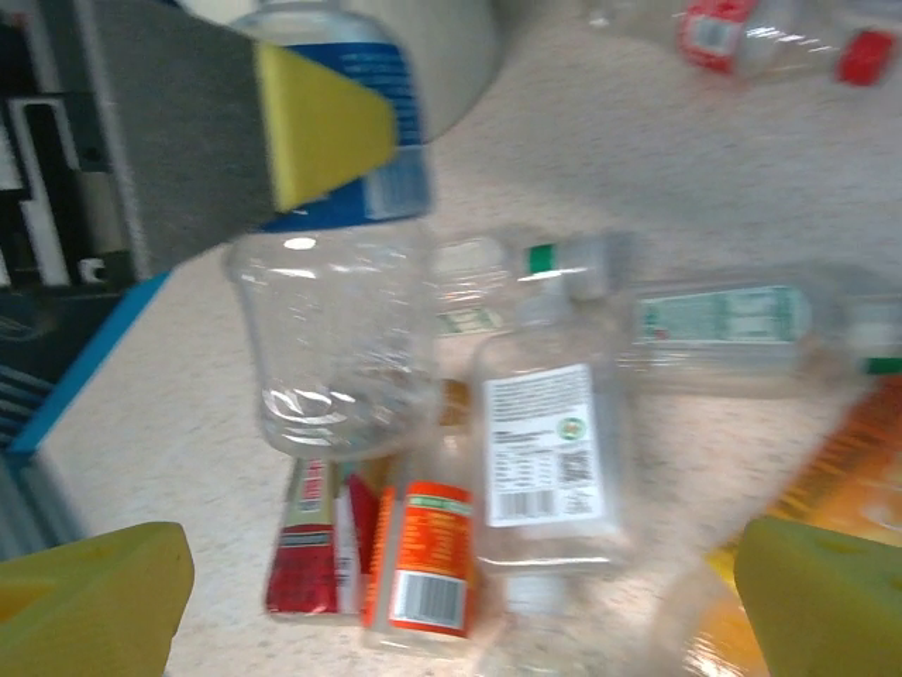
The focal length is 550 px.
1. Give me the range from the camera to the barcode label at (x=427, y=598).
(a) 403 mm
(b) 847 mm
(c) 584 mm
(d) 278 mm
d
2. Does the barcode label at (x=427, y=598) fit in 40 mm of space side to side?
(a) Yes
(b) No
a
